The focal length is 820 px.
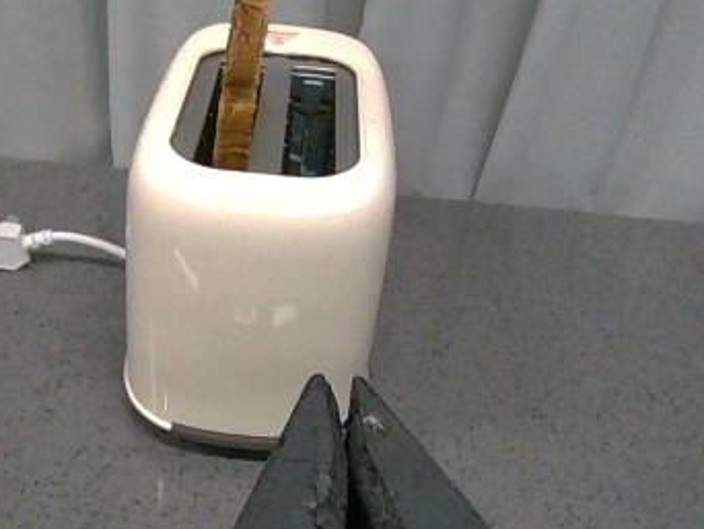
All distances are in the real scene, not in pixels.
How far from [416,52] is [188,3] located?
0.175 metres

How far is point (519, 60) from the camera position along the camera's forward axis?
0.641m

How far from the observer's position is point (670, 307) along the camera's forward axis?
61.1 cm

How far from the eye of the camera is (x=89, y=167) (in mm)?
670

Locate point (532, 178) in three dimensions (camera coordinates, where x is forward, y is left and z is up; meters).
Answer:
(0.688, -0.144, 0.070)

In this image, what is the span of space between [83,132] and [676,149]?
0.478 m

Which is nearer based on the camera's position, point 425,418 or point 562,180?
point 425,418

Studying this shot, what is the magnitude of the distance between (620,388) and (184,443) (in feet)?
0.895

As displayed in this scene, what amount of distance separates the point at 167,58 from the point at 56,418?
1.013 feet

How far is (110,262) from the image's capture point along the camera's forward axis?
1.847 feet

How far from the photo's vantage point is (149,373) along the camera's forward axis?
0.411 metres

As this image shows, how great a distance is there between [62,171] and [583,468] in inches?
17.81

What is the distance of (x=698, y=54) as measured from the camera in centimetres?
63.3

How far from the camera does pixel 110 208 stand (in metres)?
0.621

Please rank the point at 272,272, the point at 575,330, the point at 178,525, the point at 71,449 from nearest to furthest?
the point at 272,272
the point at 178,525
the point at 71,449
the point at 575,330

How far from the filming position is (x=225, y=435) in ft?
1.383

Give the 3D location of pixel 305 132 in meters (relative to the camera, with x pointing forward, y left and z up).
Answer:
(0.470, 0.027, 0.075)

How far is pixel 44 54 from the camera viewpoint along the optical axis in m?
0.624

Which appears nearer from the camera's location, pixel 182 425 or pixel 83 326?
pixel 182 425

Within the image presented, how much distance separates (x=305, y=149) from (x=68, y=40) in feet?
0.923

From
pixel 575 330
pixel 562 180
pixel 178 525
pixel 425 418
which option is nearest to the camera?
pixel 178 525

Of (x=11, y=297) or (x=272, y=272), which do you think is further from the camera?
(x=11, y=297)

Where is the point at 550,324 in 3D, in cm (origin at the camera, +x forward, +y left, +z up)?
(57.6, -13.2, -4.0)
